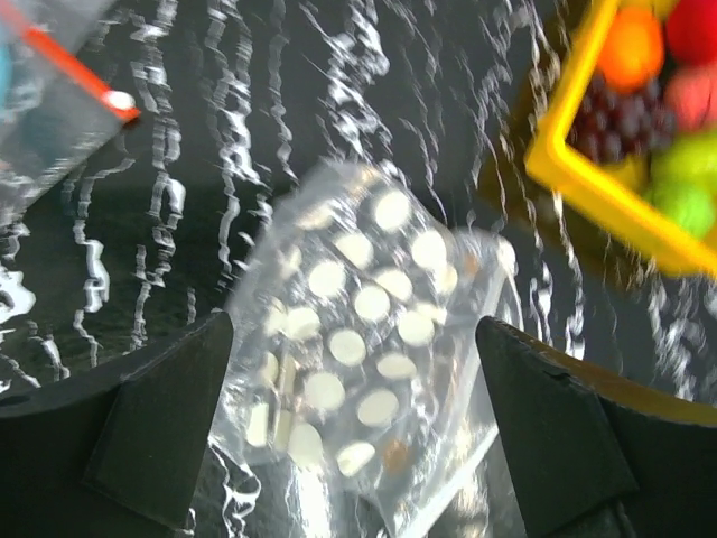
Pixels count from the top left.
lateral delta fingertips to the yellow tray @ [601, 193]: right by 223 mm
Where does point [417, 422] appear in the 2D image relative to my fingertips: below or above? below
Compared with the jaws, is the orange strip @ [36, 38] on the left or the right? left
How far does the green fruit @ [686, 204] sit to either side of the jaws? right by 319 mm
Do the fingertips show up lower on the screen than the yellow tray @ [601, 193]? yes
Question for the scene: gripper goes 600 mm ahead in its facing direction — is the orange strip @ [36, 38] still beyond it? no
